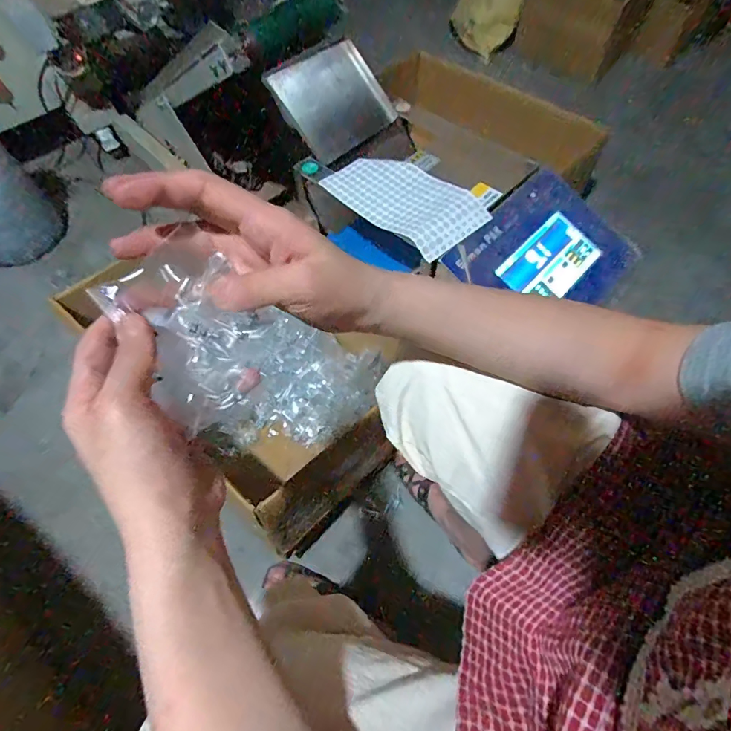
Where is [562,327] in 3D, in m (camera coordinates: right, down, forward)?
(0.156, -0.030, 0.337)

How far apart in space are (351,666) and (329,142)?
27.36 inches

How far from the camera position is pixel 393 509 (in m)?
0.753

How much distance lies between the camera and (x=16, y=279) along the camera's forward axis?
111.3 cm

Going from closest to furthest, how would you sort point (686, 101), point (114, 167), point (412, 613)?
point (686, 101)
point (412, 613)
point (114, 167)

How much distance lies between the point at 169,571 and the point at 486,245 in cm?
51.9

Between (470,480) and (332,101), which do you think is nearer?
(470,480)

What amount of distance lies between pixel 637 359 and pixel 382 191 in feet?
1.390

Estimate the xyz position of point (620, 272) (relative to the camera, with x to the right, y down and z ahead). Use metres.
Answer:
(0.369, -0.135, 0.616)

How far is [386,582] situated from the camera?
704mm

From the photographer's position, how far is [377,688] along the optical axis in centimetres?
29.2

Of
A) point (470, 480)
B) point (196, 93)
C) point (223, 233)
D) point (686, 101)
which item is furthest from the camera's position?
point (196, 93)

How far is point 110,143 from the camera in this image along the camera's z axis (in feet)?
4.137

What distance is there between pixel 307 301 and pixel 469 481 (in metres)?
0.230

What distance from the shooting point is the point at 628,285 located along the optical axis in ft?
2.044

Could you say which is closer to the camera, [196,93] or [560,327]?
[560,327]

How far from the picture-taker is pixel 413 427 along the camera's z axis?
398mm

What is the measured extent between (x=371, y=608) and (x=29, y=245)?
3.940 ft

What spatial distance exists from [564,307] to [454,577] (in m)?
0.527

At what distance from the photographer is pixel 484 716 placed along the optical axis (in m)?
0.301

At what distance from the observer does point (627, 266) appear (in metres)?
0.611

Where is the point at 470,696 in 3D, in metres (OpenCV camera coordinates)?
(0.076, 0.239, 0.307)

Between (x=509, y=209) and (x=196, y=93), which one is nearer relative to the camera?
(x=509, y=209)
